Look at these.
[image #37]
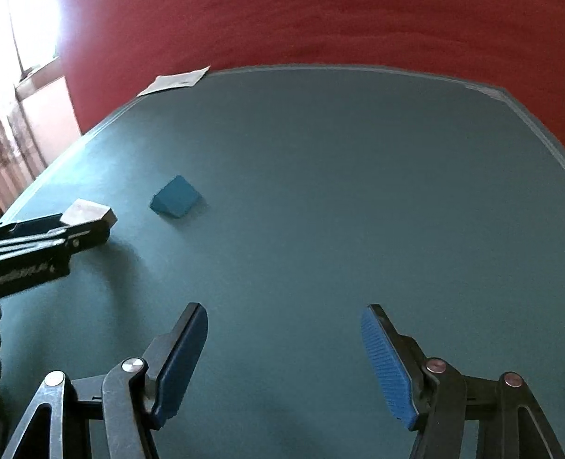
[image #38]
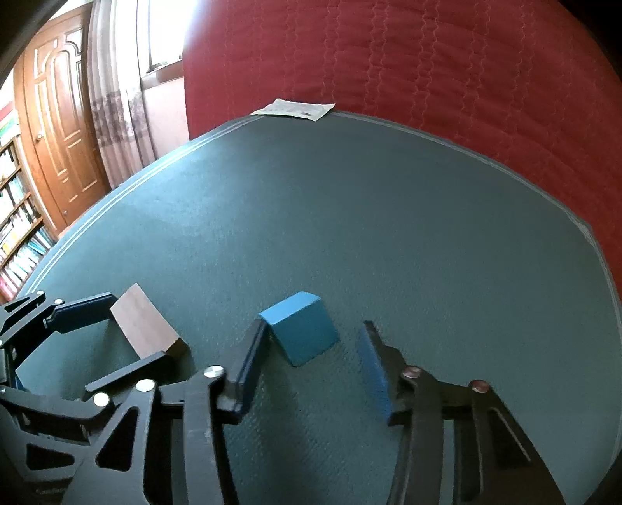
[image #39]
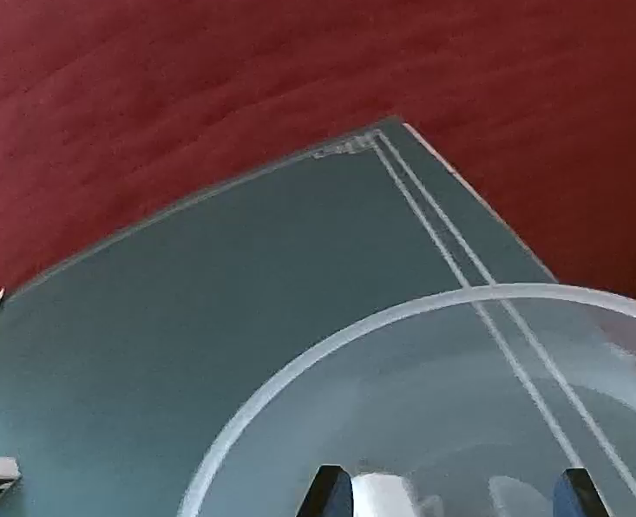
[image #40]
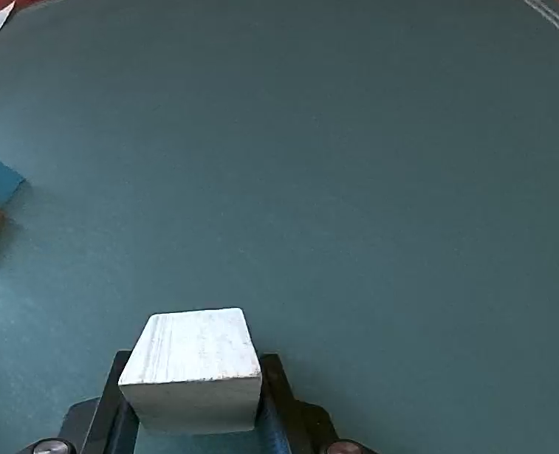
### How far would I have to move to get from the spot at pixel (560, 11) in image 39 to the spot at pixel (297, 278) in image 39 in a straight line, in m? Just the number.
0.551

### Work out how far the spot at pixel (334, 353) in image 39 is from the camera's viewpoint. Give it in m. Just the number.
0.219

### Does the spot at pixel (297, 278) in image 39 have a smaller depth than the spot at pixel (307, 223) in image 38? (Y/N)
N.

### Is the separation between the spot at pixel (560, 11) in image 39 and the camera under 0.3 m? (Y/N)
N.

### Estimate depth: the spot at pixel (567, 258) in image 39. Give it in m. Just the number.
0.784

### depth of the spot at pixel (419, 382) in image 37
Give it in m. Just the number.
0.069

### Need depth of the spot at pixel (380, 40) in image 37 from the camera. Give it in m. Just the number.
0.559

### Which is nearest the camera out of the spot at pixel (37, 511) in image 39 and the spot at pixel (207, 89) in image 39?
spot at pixel (37, 511) in image 39

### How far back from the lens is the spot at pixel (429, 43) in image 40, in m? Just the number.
0.271

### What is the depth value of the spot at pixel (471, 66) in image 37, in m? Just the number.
0.487

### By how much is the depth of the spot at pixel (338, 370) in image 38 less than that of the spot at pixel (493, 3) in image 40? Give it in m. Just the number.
0.214

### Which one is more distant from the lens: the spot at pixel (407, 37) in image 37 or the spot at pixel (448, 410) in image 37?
spot at pixel (407, 37) in image 37

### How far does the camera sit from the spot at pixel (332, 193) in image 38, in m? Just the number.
0.203

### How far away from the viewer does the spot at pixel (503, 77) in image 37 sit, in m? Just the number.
0.453

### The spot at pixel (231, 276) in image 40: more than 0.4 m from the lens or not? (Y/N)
N.

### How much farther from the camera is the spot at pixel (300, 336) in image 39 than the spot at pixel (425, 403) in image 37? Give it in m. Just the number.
0.252

